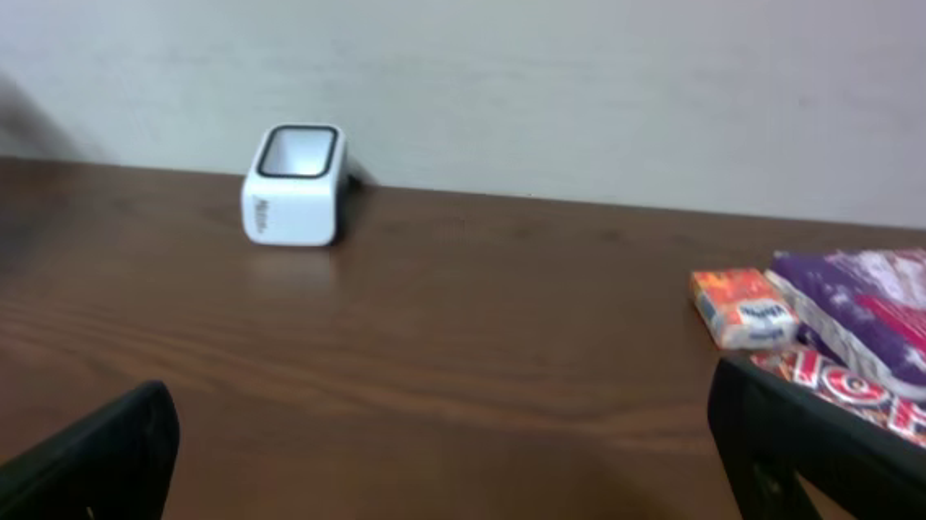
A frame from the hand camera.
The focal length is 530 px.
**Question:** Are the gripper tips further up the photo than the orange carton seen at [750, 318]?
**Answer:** no

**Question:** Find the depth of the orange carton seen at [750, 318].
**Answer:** 376 mm

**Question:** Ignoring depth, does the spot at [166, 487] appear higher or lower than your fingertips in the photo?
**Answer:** lower

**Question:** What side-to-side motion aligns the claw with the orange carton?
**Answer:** right by 229 mm

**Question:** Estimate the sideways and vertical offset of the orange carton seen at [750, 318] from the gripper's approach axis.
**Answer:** right by 229 mm; down by 146 mm

